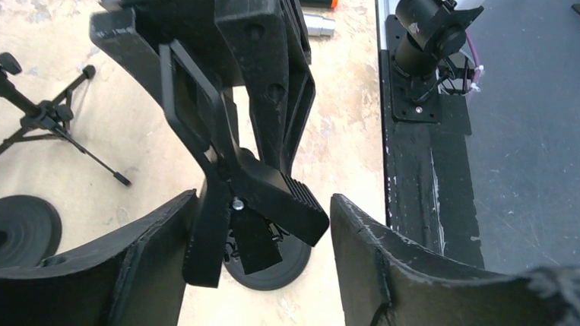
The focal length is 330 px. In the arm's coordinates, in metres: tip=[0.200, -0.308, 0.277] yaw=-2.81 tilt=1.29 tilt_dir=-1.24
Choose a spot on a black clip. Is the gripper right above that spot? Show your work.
Black clip: at (253, 197)
Going straight down, the gripper lands at: (264, 200)
Gap right in the image ~ -0.003 m
Gap up in the image ~ -0.005 m
Image right, in the arm's axes = (cos(yaw), sin(yaw)) = (cos(-2.81), sin(-2.81)) = (-0.946, -0.326)
Image up, in the arm's axes = (-sin(yaw), cos(yaw)) = (0.326, -0.946)
Move = gap right * image right + gap up * image up = -0.003 * (-0.946, -0.326) + (-0.005) * (0.326, -0.946) = (0.001, 0.006) m
Goal = tip + move = (0.200, -0.308) + (0.001, 0.006) = (0.201, -0.302) m
Length of the move = sqrt(0.001**2 + 0.006**2) = 0.006 m
Lined up (within 0.02 m)? 0.006 < 0.02, so yes
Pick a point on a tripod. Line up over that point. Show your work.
Tripod: at (49, 115)
Going straight down, the gripper lands at: (264, 200)
Gap right in the image ~ -0.266 m
Gap up in the image ~ 0.158 m
Image right, in the arm's axes = (cos(yaw), sin(yaw)) = (cos(-2.81), sin(-2.81)) = (-0.946, -0.326)
Image up, in the arm's axes = (-sin(yaw), cos(yaw)) = (0.326, -0.946)
Move = gap right * image right + gap up * image up = -0.266 * (-0.946, -0.326) + 0.158 * (0.326, -0.946) = (0.303, -0.063) m
Goal = tip + move = (0.200, -0.308) + (0.303, -0.063) = (0.503, -0.371) m
Length of the move = sqrt(0.303**2 + (-0.063)**2) = 0.309 m
Lined up before moving (within 0.02 m)? 0.309 >= 0.02, so no
